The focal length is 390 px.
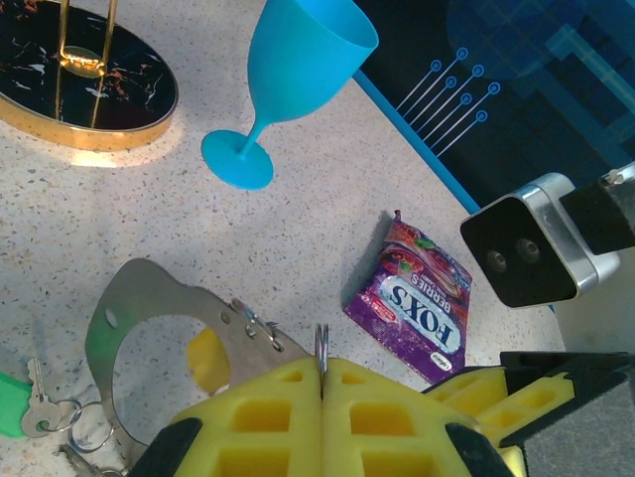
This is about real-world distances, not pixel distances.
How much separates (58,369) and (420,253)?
1.062 ft

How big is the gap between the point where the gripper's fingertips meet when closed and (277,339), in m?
0.016

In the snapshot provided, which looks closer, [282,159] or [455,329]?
[455,329]

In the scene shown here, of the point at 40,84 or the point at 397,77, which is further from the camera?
the point at 397,77

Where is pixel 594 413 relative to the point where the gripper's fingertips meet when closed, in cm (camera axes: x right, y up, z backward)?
(6.6, -0.9, 0.0)

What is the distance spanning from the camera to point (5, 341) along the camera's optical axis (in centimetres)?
20.5

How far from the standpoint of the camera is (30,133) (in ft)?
0.904

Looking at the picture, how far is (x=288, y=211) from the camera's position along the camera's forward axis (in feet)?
1.243

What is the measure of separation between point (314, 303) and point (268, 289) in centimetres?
4.3

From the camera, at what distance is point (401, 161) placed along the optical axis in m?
0.566

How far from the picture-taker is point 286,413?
0.071 metres

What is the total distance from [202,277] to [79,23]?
250 mm

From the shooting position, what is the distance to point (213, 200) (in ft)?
1.100

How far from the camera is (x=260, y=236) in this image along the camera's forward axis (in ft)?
1.122

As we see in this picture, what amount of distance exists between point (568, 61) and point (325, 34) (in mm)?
443

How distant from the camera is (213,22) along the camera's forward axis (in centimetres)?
49.6

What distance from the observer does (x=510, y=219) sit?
0.137m

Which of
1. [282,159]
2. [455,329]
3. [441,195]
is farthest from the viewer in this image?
[441,195]

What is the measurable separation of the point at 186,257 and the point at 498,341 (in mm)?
366

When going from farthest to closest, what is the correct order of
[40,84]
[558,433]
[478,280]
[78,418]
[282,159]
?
[478,280]
[282,159]
[40,84]
[78,418]
[558,433]

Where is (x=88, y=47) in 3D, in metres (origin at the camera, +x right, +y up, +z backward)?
(-0.192, 0.160, -0.321)

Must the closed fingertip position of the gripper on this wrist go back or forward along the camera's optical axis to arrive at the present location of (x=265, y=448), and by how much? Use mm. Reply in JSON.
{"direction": "back", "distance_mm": 35}

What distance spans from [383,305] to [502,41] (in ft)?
1.479

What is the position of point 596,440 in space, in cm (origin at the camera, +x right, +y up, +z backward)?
(6.7, -4.8, -9.1)

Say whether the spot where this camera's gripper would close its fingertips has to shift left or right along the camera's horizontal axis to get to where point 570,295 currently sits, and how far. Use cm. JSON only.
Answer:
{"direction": "right", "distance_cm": 8.4}

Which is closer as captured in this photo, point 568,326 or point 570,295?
point 570,295

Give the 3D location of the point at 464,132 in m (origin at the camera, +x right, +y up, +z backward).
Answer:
(0.239, 0.171, -0.624)
